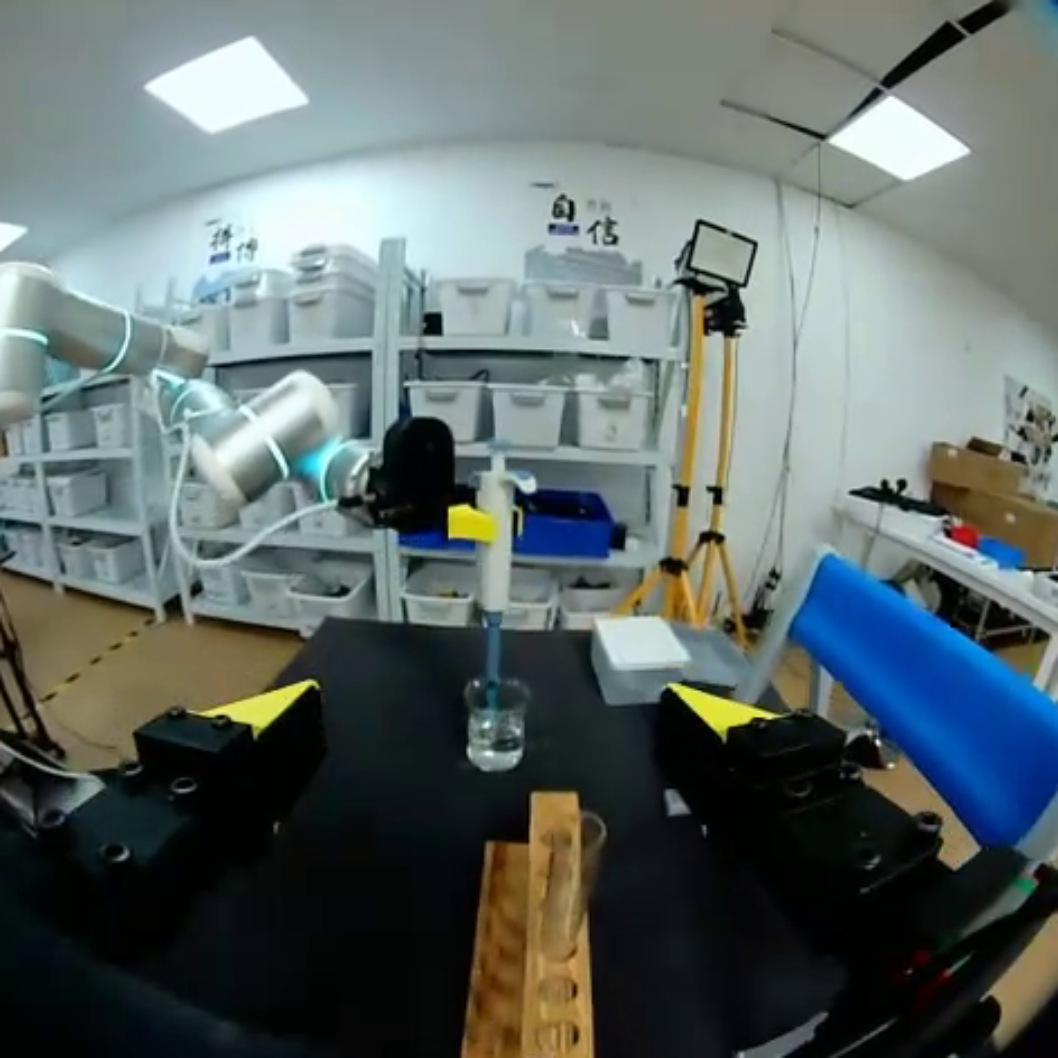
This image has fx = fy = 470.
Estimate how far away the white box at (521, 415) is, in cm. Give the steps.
Actual size ≈ 24.6 cm
Edges: (493, 414), (560, 417)
Apparent size = sqrt((560 - 493)^2 + (417 - 414)^2) = 67 px
Distance from the camera = focal length * actual size / apparent size = 470 * 24.6 / 67 = 172.6 cm
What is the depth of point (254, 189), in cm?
204.6
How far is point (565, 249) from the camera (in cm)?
206.4
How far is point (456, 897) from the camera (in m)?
0.285
